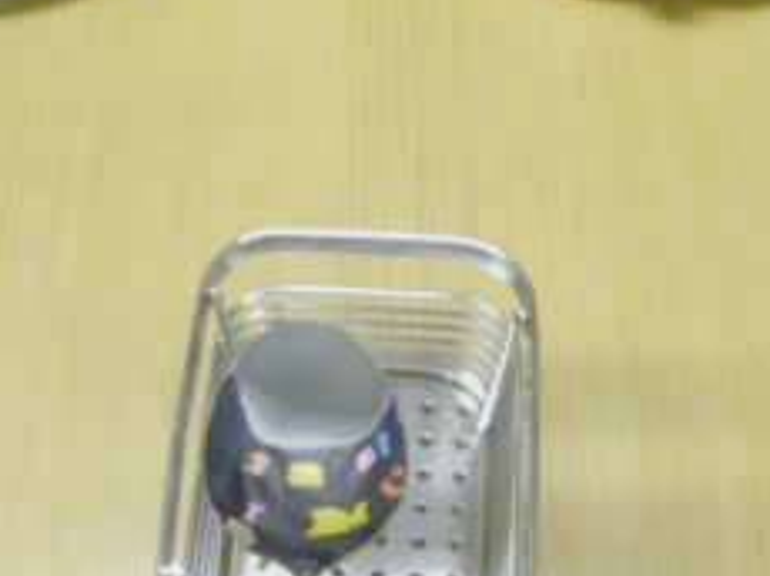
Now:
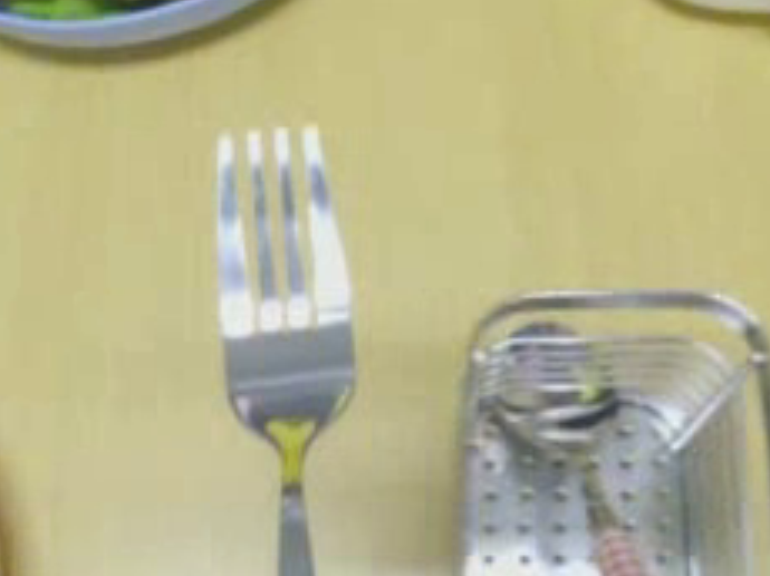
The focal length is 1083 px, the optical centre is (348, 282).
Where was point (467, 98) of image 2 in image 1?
[314, 63]
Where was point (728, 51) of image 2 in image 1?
[601, 29]
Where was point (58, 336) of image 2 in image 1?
out of view
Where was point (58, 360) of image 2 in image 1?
out of view
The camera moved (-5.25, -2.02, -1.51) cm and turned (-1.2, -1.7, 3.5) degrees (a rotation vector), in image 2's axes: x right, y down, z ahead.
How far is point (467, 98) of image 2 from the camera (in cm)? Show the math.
Match in image 1: (314, 63)
Lens distortion: too large to triangulate
Depth by eye ≈ 40.8 cm
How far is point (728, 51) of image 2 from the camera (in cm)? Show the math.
Match in image 1: (601, 29)
Lens distortion: too large to triangulate
Depth by eye ≈ 41.0 cm
